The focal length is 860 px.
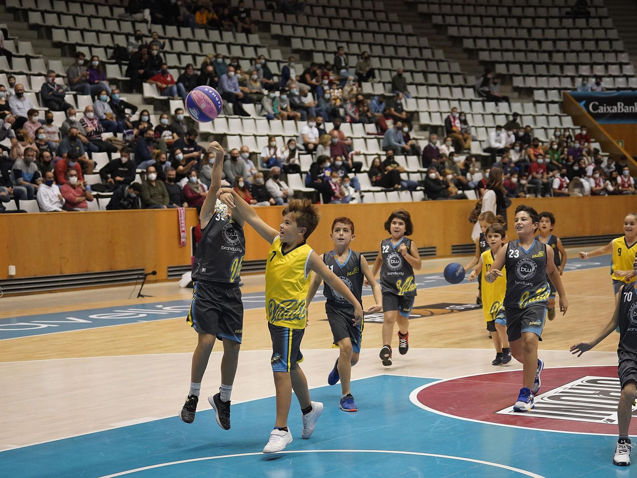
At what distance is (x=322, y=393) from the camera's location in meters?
7.98

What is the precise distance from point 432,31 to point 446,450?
30.1 m

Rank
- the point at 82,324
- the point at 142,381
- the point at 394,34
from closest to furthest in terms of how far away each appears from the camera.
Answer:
1. the point at 142,381
2. the point at 82,324
3. the point at 394,34

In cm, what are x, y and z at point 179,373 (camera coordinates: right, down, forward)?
(-147, 142, 905)

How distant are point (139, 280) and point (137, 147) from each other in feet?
10.1

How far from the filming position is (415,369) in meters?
9.07

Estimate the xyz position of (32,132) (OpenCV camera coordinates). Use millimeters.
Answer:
(-5838, -2184, 17546)

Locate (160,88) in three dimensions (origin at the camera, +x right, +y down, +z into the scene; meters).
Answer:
(-3.97, -3.78, 21.55)

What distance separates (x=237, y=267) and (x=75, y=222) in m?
11.0

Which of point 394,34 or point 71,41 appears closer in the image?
point 71,41

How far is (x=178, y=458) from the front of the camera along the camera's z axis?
19.1ft

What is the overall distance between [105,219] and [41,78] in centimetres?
480

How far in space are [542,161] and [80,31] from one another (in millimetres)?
14255

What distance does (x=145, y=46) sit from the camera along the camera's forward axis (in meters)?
21.5

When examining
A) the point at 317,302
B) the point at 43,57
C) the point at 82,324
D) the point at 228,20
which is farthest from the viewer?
the point at 228,20

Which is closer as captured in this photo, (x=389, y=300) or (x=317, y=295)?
(x=389, y=300)

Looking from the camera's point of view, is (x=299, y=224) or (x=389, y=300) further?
(x=389, y=300)

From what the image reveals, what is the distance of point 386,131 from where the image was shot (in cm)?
2433

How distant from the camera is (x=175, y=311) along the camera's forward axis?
46.5ft

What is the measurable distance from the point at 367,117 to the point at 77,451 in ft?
65.9

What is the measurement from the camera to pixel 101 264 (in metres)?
17.3

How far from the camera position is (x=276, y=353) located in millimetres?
6088

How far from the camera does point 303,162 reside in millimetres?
22113
